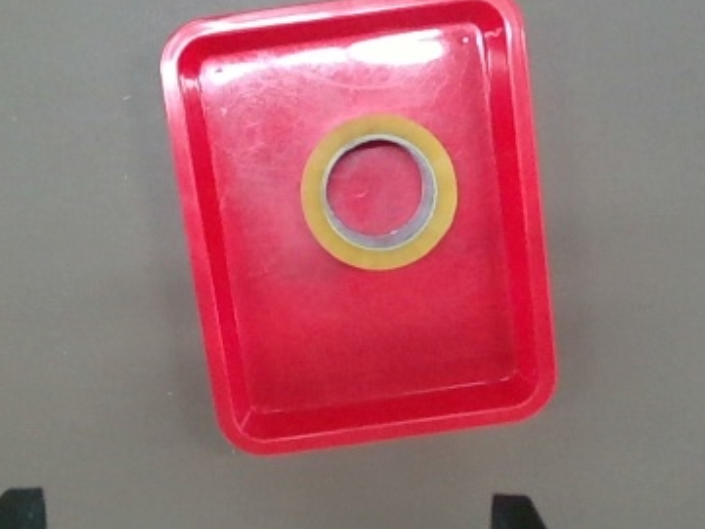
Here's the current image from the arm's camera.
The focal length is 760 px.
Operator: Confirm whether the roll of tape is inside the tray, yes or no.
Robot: Yes, it is.
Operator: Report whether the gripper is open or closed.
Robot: It is open.
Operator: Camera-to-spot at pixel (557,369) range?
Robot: About 61.8 cm.
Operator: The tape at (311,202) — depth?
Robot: About 54.9 cm.
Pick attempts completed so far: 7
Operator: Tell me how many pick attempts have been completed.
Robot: 7 pick attempts have been completed so far.
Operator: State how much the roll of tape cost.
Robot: I can't tell the tape's price from a photo.
